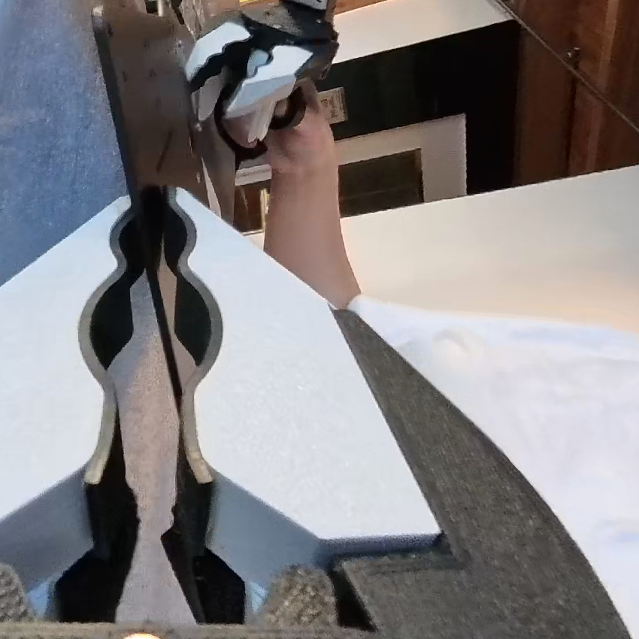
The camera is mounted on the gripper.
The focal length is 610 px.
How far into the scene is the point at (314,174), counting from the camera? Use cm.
Depth: 51.2 centimetres.

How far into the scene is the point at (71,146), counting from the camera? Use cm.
Depth: 18.3 centimetres.

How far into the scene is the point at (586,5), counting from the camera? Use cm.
Depth: 526.8 centimetres.

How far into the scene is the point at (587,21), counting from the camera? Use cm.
Depth: 531.0 centimetres.

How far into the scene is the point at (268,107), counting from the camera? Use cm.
Depth: 42.0 centimetres.

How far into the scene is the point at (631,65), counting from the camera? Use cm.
Depth: 456.5 centimetres.

